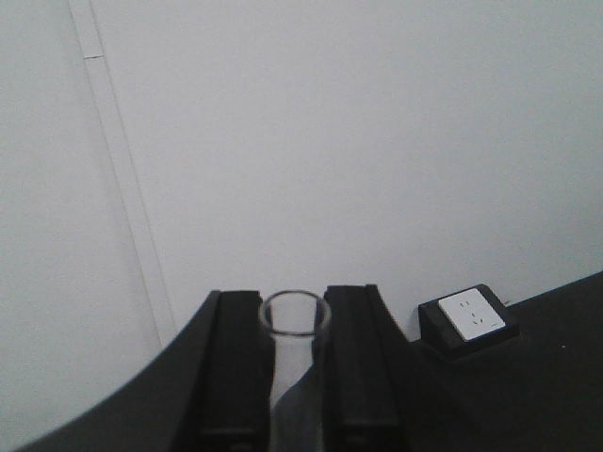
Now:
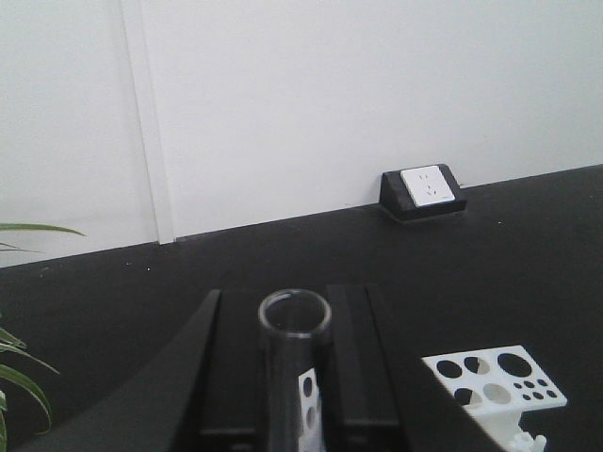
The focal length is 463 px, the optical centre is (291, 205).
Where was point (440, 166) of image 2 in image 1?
[479, 287]
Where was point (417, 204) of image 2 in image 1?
[466, 339]
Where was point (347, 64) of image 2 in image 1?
[358, 203]
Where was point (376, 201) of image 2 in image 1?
[417, 338]
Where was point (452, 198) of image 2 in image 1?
[502, 324]
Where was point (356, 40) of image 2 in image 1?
[363, 179]
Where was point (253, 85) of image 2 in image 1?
[265, 240]
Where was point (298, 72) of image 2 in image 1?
[309, 220]
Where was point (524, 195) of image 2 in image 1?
[580, 305]
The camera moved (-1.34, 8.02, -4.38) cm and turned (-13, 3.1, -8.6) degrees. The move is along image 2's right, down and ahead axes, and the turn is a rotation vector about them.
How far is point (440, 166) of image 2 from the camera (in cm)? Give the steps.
Same point in image 1: (479, 287)
Lens distortion: small
Without the rotation = (479, 287) rotated by (13, -3.1, 8.6) degrees = (441, 205)
Disparity in y = 205 - 166 = 39 px
Pixels from centre = 205 - 205 = 0 px
Depth = (focal length * move down - pixels from centre * move ahead) / disparity = (463 * 8.02 - 0 * (-4.38)) / 39 = (3713.26 - 0) / 39 = 3713.26 / 39 = 95.2 cm
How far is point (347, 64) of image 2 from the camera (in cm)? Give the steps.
Same point in image 1: (358, 203)
Lens distortion: small
Without the rotation = (358, 203) rotated by (13, -3.1, 8.6) degrees = (341, 105)
Disparity in y = 105 - 64 = 41 px
Pixels from centre = 105 - 205 = -100 px
Depth = (focal length * move down - pixels from centre * move ahead) / disparity = (463 * 8.02 - (-100) * (-4.38)) / 41 = (3713.26 - 438) / 41 = 3275.26 / 41 = 79.9 cm
